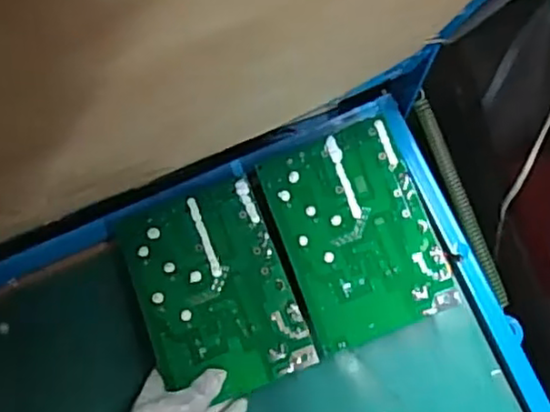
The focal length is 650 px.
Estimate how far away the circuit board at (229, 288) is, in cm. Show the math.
Edge pixels: (172, 199), (249, 391)
True size ≈ 19.5 cm
Apparent size = √((249 - 172)² + (391 - 199)²) = 207 px
Distance from the camera = focal length · true size / apparent size = 650 · 19.5 / 207 = 61.2 cm
